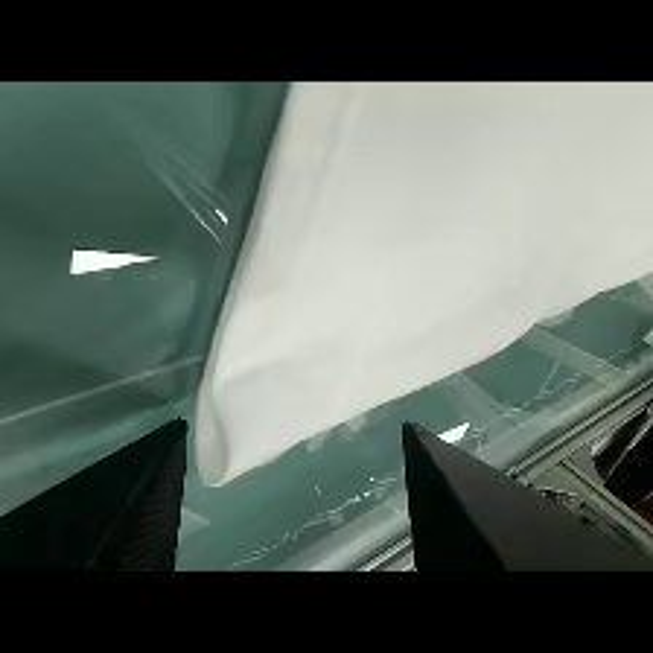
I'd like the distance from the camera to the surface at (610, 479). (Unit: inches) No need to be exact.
Around 26 in.
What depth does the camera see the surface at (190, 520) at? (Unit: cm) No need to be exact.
22 cm from the camera.
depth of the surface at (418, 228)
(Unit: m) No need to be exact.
Close to 0.20 m.
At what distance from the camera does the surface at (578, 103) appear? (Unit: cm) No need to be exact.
Roughly 22 cm from the viewpoint.
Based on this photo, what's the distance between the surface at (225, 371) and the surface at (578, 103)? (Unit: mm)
About 139 mm.
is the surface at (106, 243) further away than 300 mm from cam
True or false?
False
